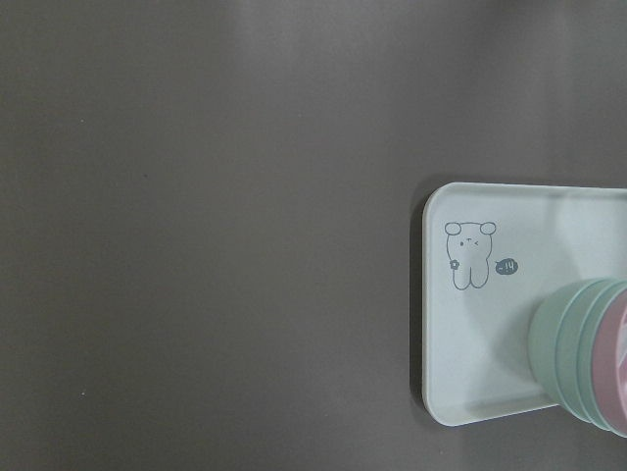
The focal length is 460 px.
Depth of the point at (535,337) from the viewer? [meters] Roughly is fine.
~0.43 m
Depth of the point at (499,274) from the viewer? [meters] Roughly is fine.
~0.45 m
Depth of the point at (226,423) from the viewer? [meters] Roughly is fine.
~0.35 m
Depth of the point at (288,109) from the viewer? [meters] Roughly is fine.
~0.36 m
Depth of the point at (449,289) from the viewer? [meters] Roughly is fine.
~0.43 m
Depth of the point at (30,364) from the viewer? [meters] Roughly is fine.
~0.30 m
